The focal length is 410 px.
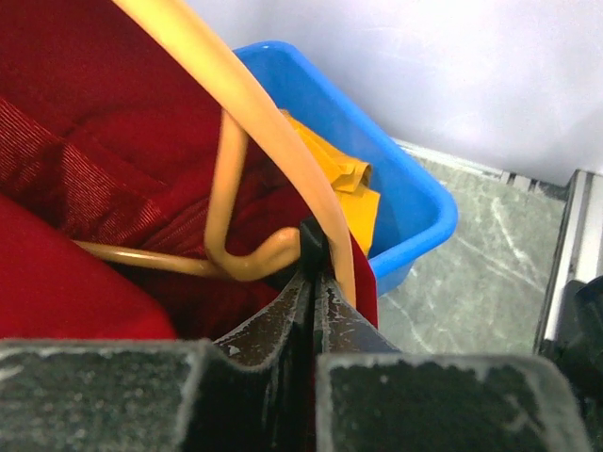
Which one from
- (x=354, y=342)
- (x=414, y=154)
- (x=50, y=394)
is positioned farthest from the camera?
(x=414, y=154)

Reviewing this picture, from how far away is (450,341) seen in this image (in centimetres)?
41.1

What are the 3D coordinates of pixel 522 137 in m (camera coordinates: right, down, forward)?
(0.308, -0.123, 0.541)

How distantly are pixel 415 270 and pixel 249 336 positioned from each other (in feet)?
1.336

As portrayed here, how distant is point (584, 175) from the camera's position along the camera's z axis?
526 millimetres

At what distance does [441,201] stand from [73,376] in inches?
14.32

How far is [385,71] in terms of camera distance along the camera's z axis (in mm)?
578

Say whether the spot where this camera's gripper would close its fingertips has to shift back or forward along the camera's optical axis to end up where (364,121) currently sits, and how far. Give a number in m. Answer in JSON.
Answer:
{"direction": "forward", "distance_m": 0.297}

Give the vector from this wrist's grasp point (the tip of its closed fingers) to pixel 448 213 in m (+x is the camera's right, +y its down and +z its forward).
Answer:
(0.127, -0.030, 0.207)

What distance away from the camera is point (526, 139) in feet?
1.774

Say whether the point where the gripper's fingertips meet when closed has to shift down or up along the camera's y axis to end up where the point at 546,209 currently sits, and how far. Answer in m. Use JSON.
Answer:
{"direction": "up", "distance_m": 0.040}

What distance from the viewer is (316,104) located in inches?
20.41

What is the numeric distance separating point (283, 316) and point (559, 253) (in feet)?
1.569

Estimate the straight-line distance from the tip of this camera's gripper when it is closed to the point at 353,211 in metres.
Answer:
0.257

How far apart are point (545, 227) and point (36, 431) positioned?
55.9 centimetres

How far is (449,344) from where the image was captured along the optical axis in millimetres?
409

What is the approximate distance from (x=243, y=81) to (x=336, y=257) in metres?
0.058

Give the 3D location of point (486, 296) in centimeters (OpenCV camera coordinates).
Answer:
(20.7, 7.8, 43.8)

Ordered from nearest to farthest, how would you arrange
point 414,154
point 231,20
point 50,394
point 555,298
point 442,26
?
point 50,394
point 555,298
point 442,26
point 414,154
point 231,20

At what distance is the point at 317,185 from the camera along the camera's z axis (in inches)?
4.01

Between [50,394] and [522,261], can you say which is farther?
[522,261]

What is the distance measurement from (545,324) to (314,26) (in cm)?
49.4

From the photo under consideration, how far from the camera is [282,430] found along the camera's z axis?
0.213ft

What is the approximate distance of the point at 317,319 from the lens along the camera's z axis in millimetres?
96

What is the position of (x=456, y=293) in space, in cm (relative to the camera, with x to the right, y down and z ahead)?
(17.5, 7.6, 44.4)

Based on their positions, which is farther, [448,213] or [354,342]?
[448,213]

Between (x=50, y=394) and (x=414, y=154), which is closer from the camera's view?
(x=50, y=394)
